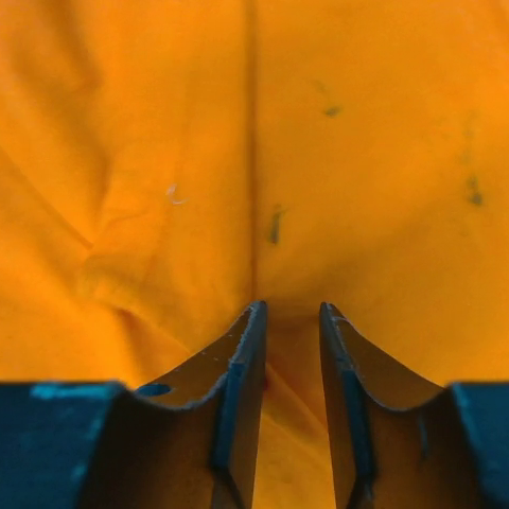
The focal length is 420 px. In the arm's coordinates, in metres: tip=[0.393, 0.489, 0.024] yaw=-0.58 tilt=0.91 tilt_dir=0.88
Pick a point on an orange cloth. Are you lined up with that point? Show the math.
Orange cloth: at (432, 185)
Where the gripper would land if it went straight down: (290, 312)
Error right in the picture ≈ 0.053 m
Error up in the picture ≈ 0.047 m
Picture right, in the arm's axes = (cos(yaw), sin(yaw)) = (cos(-0.58), sin(-0.58)) = (0.836, -0.548)
Picture up, in the arm's axes = (-sin(yaw), cos(yaw)) = (0.548, 0.836)
Move = error right × picture right + error up × picture up = 0.053 × (0.836, -0.548) + 0.047 × (0.548, 0.836) = (0.070, 0.010) m
New position = tip + move = (0.393, 0.489) + (0.070, 0.010) = (0.463, 0.499) m
Distance to move = √(0.070² + 0.010²) = 0.071 m
Lined up (within 0.02 m)? 0.071 ≥ 0.02, so no
